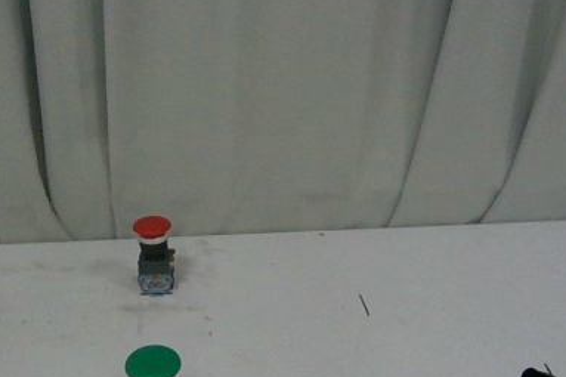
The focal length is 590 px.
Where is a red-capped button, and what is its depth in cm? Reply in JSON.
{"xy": [151, 228], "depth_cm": 58.1}
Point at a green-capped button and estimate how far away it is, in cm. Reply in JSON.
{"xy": [154, 365], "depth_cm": 40.6}
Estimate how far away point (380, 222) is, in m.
0.719
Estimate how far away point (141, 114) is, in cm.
61.4
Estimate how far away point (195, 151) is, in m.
0.646
